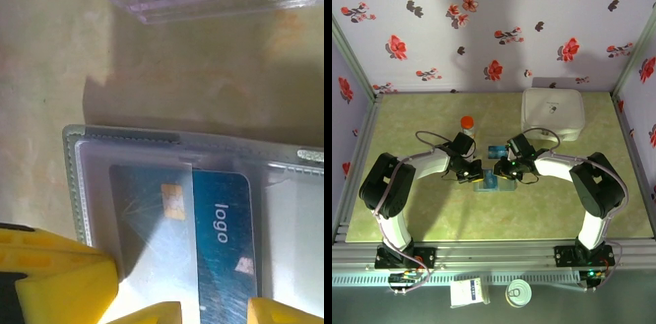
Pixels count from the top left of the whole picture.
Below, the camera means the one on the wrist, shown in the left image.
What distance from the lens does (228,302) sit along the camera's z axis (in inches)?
4.38

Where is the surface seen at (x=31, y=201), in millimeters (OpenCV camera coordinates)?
(-67, 21, 208)

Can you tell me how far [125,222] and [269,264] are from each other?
0.055 metres

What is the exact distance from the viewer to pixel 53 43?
163 millimetres

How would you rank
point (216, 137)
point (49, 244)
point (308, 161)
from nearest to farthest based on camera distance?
point (308, 161) < point (216, 137) < point (49, 244)

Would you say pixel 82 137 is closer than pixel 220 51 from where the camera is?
No

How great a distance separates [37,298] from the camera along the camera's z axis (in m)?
0.112

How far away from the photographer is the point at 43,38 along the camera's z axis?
0.167 m

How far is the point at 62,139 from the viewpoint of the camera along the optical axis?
0.567ft

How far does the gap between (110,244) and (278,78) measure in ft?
0.289

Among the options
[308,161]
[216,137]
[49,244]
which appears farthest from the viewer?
[49,244]

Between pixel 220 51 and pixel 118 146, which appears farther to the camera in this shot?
pixel 118 146

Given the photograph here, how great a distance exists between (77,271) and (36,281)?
16 millimetres

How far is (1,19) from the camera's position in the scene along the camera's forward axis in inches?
7.39

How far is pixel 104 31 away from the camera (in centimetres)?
13.9

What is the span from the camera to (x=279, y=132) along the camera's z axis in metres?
0.099

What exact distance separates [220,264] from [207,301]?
0.016 metres

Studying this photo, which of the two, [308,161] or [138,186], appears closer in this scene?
[308,161]

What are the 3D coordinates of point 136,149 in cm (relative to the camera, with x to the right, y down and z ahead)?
(-0.8, -0.4, 12.6)

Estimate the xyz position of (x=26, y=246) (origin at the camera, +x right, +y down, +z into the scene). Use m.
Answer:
(-0.047, 0.029, 0.138)

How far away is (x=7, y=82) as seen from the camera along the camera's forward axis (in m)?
0.197

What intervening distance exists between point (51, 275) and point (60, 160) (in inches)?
2.81

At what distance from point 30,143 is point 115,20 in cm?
8.7
